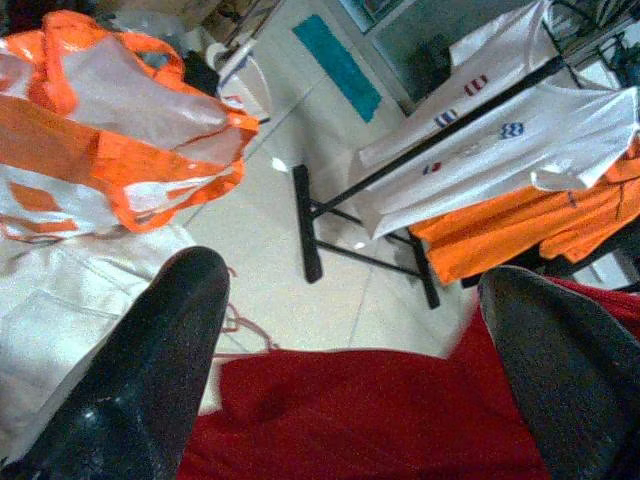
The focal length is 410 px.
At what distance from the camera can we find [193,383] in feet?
0.259

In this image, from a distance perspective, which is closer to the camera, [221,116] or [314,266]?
[221,116]

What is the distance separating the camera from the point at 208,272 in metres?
0.090

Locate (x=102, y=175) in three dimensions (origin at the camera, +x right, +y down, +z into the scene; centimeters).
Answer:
(-29.1, -8.5, 53.3)

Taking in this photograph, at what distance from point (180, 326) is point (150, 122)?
2.291 feet

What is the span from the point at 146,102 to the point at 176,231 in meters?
0.273

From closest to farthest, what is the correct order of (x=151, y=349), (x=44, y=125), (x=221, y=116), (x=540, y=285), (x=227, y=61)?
(x=151, y=349) → (x=540, y=285) → (x=44, y=125) → (x=221, y=116) → (x=227, y=61)

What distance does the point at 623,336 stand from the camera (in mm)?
68

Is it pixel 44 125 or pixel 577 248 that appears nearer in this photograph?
pixel 44 125

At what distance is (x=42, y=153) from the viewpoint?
1.642 feet

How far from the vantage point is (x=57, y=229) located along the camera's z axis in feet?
2.102

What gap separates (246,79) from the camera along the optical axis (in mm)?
1187

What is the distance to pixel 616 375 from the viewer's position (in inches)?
2.42

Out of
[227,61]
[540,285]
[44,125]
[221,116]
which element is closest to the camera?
[540,285]

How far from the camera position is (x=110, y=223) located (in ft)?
2.233

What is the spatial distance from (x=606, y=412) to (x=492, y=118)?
3.137ft

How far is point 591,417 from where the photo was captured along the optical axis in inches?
2.60

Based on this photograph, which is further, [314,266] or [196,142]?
[314,266]

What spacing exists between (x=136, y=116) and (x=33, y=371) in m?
0.410

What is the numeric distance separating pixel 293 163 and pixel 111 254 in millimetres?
658

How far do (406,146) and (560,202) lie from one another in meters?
0.537

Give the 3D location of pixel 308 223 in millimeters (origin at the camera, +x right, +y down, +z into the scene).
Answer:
(-40, -46, 1140)

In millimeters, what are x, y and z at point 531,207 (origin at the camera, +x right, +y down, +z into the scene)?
(638, -100, 1231)
